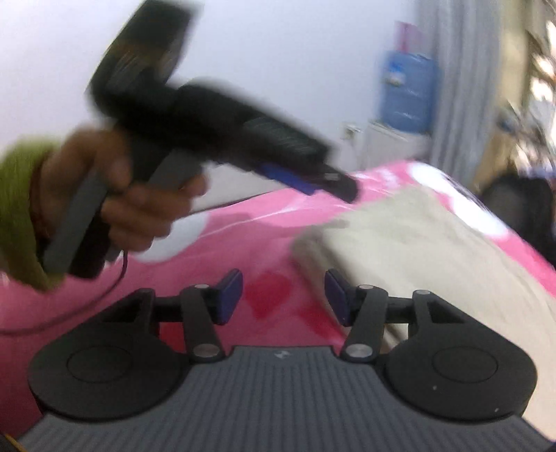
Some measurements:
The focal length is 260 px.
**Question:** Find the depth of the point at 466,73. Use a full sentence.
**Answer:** The point at 466,73 is at a depth of 81.3 centimetres.

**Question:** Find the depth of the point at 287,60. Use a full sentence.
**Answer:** The point at 287,60 is at a depth of 93.2 centimetres.

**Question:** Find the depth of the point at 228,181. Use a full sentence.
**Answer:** The point at 228,181 is at a depth of 110.4 centimetres.

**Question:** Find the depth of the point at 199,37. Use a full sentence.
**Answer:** The point at 199,37 is at a depth of 74.3 centimetres.

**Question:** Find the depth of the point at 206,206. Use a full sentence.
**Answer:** The point at 206,206 is at a depth of 110.1 centimetres.

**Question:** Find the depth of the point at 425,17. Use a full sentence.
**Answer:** The point at 425,17 is at a depth of 83.6 centimetres.

